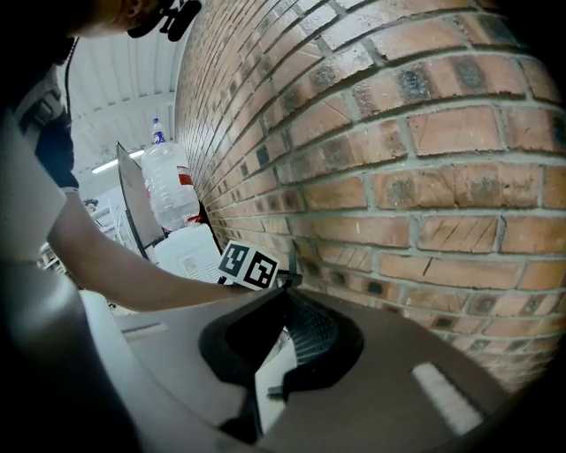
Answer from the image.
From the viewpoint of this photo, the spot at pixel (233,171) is 43.5 cm away.
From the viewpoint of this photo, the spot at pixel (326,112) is 16.0 cm away.
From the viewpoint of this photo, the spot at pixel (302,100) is 17.5 cm away.
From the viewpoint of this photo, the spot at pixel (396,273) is 17.4 cm away.
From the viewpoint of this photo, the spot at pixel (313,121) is 18.1 cm away.
